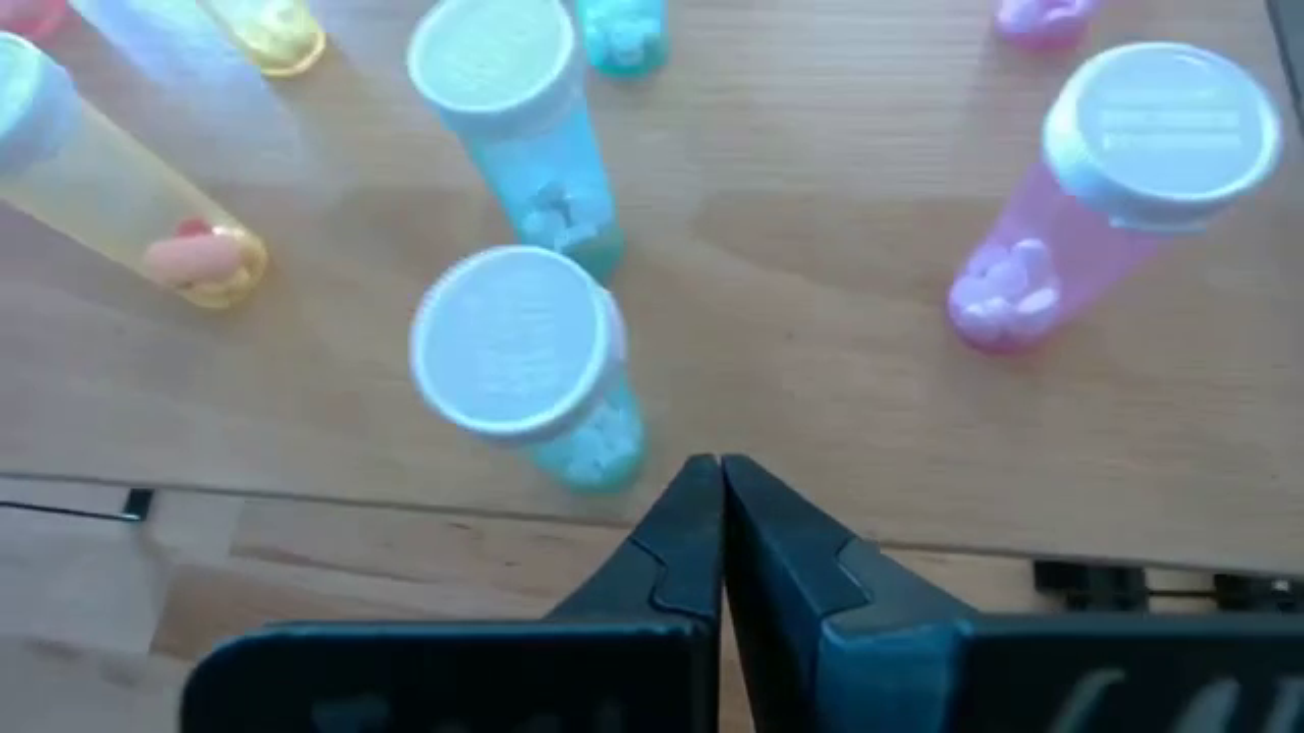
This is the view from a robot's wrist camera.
- Distance, the pale yellow bottle at (84, 176) to the white cap at (1162, 133)? Tell me briefly.
- Roughly 7.0in.
- How wide is the white cap at (1162, 133) where the fingers would close on it? Tell me briefly.
- It measures about 1.1in.
- I need to know which of the white cap at (1162, 133) and the pale yellow bottle at (84, 176) is farther from the camera. Tell me briefly.
- The farther one is the pale yellow bottle.
